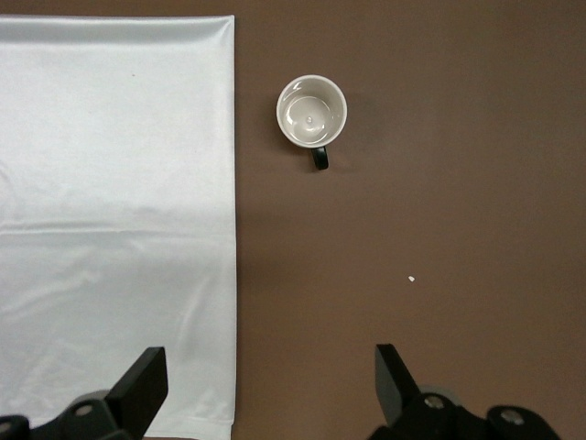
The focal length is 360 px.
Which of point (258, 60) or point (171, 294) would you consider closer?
point (258, 60)

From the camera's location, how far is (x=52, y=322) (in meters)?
0.604

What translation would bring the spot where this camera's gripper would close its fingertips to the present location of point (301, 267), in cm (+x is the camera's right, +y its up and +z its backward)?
(2.2, -1.6, -42.7)

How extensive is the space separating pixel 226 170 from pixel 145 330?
30.9 centimetres

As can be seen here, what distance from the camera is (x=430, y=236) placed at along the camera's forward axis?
582 millimetres

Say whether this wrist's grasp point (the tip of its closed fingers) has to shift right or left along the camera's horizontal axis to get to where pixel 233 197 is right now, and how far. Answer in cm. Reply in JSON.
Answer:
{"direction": "left", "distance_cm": 8.8}

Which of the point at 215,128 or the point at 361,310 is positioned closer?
the point at 215,128

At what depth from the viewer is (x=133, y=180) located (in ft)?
1.867

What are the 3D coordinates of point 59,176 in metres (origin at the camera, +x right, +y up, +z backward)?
(-0.380, 0.073, -0.568)

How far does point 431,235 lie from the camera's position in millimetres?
581

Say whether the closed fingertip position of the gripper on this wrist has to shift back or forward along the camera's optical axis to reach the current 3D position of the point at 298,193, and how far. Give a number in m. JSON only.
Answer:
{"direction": "forward", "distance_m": 0.410}

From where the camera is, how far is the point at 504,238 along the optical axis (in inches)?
22.90

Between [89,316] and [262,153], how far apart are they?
0.407 m

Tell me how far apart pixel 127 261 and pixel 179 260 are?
0.288 feet

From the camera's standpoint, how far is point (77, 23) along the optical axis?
0.533 metres

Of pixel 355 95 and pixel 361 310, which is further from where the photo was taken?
pixel 361 310

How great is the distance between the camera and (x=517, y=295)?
0.595 m

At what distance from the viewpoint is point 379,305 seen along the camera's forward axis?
599mm

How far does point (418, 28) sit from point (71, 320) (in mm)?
740

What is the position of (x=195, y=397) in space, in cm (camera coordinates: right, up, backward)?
(-17.6, -31.1, -62.3)

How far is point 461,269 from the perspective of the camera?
1.933ft

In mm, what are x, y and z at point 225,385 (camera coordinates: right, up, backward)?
(-122, -287, -618)

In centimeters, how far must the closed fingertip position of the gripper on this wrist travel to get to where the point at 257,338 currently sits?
47.1

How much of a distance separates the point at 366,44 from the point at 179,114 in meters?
0.309

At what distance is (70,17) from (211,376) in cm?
61.7
